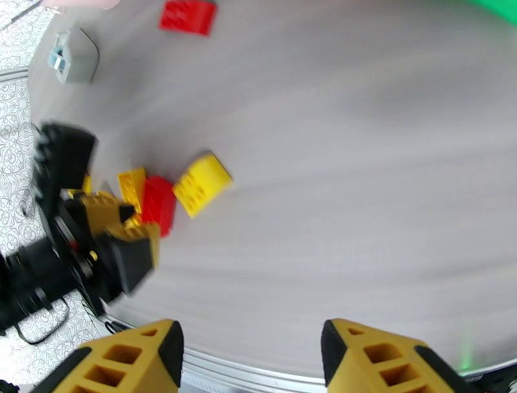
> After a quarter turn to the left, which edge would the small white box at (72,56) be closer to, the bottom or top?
bottom
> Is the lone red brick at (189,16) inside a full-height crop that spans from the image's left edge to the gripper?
yes
